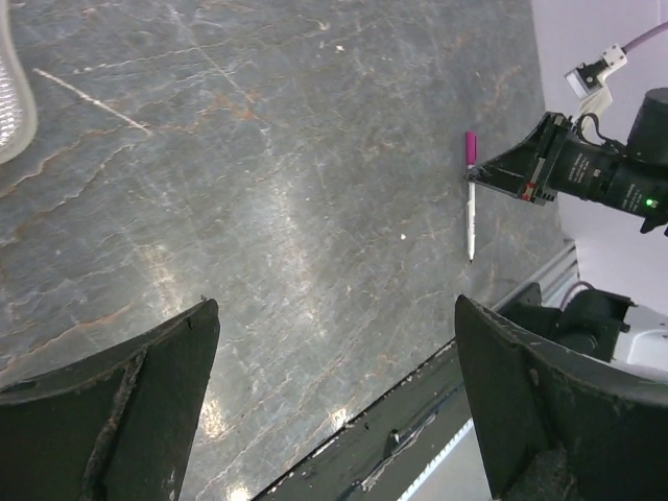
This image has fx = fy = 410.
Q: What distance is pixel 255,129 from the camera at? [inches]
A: 13.1in
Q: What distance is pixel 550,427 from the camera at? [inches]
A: 3.2in
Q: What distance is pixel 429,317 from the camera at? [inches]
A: 19.2in
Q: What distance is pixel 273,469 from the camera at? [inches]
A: 13.4in
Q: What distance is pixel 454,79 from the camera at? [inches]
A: 20.9in
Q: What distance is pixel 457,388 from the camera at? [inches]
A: 20.5in
